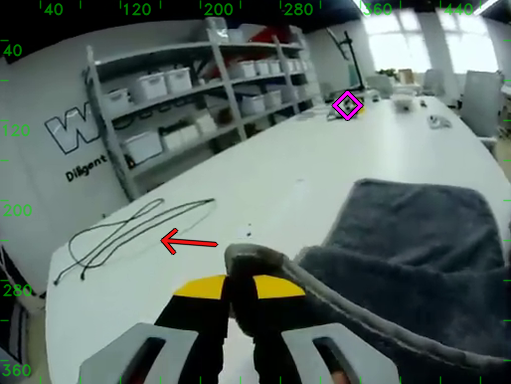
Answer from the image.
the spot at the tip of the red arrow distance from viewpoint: 45 centimetres
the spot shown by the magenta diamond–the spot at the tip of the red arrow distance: 138 centimetres
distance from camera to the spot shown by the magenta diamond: 128 centimetres
